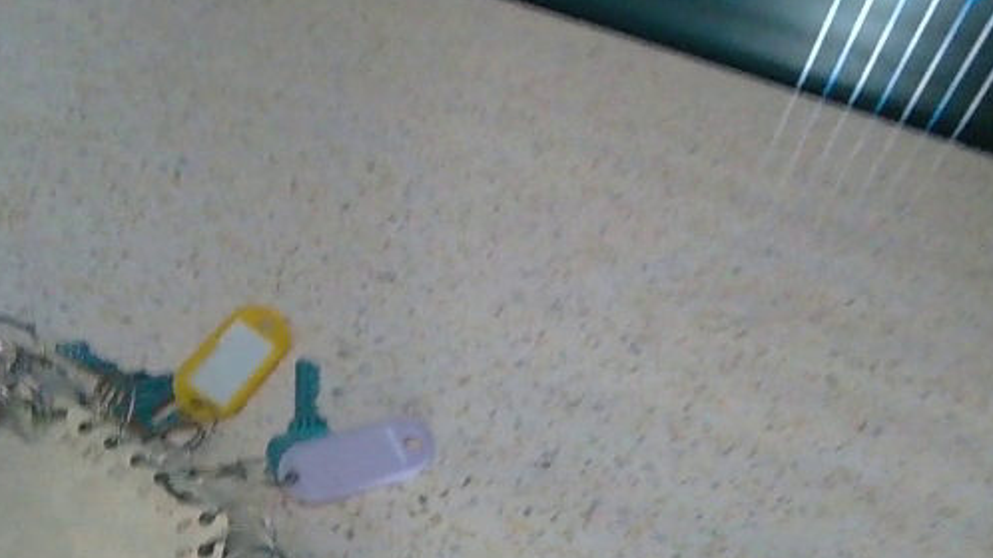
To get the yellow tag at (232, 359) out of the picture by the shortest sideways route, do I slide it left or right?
left

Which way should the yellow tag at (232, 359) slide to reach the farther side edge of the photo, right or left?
right

